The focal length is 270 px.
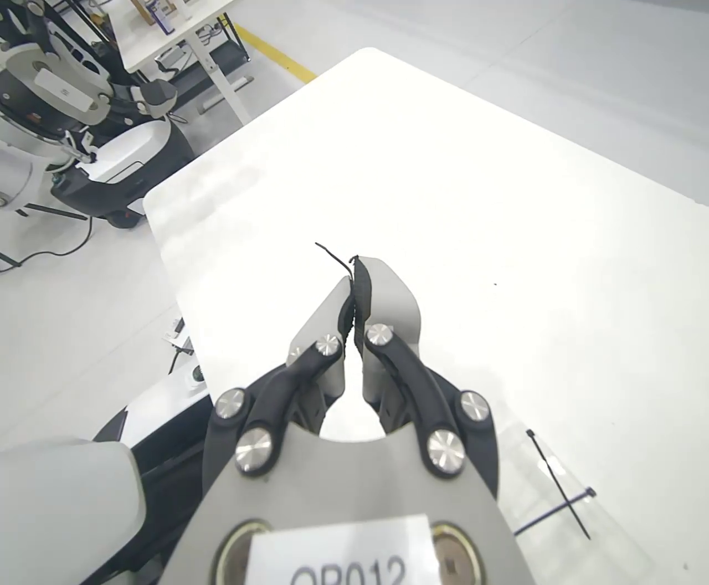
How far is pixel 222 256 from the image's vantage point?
402mm

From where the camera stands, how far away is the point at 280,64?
1.786 meters

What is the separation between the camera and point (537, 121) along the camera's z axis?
1.110 m

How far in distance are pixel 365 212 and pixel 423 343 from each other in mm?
202

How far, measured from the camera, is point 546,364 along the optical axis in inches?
9.94

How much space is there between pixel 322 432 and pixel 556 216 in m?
0.373

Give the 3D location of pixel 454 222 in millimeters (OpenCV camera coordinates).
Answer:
(129, -79, 333)

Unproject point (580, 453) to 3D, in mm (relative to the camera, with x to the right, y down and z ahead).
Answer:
(199, 153, 223)

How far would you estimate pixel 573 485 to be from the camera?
0.216 meters

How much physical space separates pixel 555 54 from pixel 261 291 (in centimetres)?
181.3

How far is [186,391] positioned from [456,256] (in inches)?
29.83

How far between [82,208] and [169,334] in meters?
0.900

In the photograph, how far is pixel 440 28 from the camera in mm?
1502

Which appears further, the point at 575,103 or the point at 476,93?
the point at 476,93

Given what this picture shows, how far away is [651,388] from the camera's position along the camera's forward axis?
0.227 meters

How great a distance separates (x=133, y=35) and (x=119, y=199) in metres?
0.794

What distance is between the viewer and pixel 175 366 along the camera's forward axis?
119.3 cm

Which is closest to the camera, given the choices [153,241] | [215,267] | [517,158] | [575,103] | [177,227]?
[517,158]

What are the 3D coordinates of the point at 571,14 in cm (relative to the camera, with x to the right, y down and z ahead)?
(112.4, -141.0, 129.8)

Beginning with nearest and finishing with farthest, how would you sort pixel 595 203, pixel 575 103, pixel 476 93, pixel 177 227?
pixel 595 203 < pixel 177 227 < pixel 575 103 < pixel 476 93

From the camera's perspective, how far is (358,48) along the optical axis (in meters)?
1.624

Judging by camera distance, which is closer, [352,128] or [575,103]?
[352,128]
